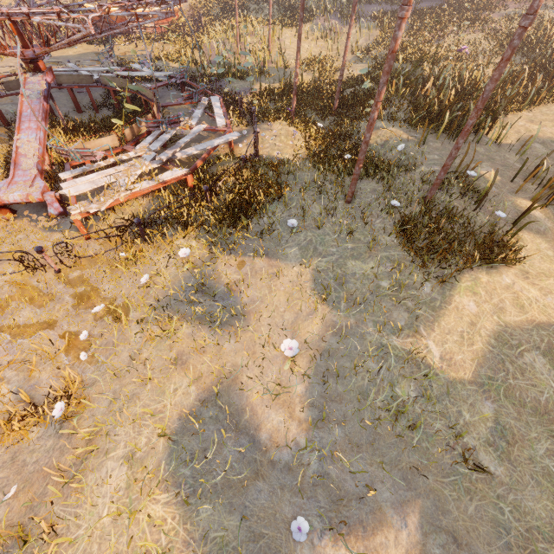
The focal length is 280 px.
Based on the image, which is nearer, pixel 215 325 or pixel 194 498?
pixel 194 498

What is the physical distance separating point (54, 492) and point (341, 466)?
4028 millimetres

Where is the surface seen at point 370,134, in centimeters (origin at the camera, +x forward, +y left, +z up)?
(611, -205, 314)

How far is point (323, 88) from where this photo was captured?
1611 cm

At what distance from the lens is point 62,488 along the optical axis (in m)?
3.81

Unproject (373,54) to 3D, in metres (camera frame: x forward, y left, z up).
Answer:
(18.16, -6.33, 14.61)

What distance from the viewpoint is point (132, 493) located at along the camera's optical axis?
12.2 feet

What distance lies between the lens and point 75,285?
20.3ft

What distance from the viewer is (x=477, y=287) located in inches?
231

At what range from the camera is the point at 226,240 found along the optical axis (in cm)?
681

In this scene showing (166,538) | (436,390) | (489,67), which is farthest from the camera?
(489,67)

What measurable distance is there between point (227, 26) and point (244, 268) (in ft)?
75.6

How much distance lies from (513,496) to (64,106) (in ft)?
65.2

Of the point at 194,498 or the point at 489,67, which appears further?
the point at 489,67

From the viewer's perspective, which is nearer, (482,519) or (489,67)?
(482,519)

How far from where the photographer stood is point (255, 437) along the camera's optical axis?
4.41 meters

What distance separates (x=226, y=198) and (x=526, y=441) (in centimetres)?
795

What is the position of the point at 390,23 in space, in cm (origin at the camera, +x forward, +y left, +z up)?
(2038, -837, 1862)

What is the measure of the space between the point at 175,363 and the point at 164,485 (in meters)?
1.76

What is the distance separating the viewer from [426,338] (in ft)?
17.1

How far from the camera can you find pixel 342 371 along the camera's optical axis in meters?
4.98

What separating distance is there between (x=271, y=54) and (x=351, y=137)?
12.6 meters

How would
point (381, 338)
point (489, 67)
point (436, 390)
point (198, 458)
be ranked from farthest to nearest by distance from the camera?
1. point (489, 67)
2. point (381, 338)
3. point (436, 390)
4. point (198, 458)
